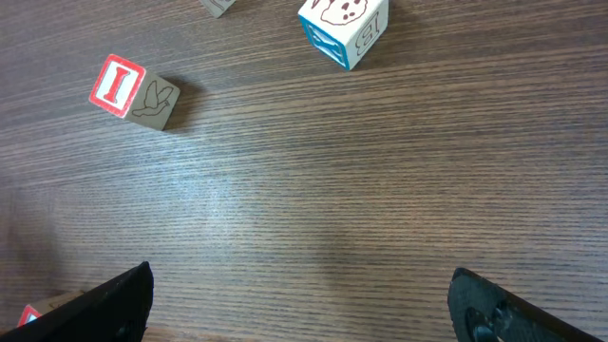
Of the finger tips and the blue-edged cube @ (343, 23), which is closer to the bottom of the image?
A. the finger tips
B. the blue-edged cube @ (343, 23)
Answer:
A
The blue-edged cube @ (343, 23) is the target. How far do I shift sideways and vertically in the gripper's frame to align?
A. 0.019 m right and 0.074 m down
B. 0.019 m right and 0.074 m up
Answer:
B
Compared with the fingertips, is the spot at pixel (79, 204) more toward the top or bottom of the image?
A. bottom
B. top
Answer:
B
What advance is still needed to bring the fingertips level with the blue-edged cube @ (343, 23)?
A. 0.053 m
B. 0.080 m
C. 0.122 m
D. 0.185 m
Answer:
B
